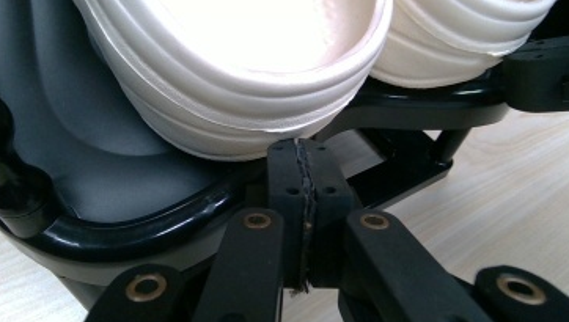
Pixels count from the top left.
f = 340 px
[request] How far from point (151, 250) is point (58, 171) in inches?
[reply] 1.6
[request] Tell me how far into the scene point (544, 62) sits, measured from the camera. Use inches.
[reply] 5.7
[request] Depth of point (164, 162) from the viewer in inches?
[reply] 4.9
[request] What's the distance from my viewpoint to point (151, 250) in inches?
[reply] 4.2
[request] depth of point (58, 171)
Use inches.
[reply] 4.3
